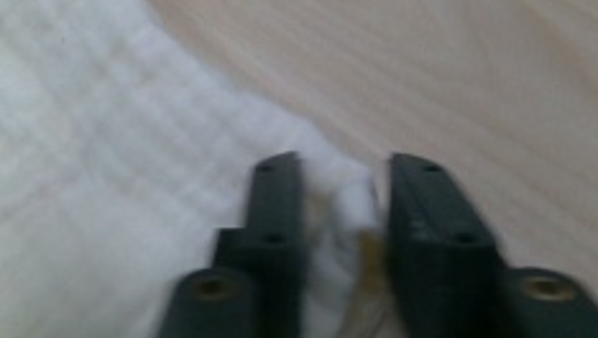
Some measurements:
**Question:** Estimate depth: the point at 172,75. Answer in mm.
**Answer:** The distance from the camera to the point at 172,75 comes out to 135 millimetres.

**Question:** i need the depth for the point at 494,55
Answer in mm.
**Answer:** The point at 494,55 has a depth from the camera of 133 millimetres.

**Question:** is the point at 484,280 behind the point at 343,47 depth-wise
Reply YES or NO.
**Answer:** NO

